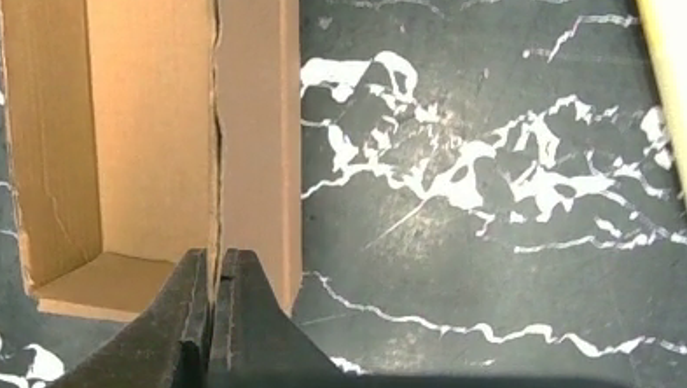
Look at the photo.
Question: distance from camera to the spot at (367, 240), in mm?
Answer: 323 millimetres

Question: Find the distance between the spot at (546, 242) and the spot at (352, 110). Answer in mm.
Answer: 96 millimetres

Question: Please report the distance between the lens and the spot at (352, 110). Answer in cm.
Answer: 32 centimetres

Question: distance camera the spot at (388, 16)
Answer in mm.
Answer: 319 millimetres

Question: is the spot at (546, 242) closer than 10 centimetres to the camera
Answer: no

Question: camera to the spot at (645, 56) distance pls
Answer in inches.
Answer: 13 inches

